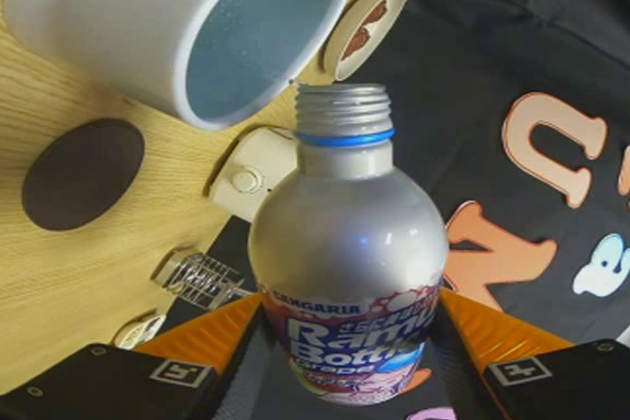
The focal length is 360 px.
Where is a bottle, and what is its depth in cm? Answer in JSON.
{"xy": [349, 245], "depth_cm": 9.6}
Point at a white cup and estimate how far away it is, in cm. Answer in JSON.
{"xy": [179, 1], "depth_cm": 6.7}
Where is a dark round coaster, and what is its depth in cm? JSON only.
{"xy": [81, 173], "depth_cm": 18.4}
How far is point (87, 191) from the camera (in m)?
0.20
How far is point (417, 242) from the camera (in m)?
0.10
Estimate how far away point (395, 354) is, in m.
0.11
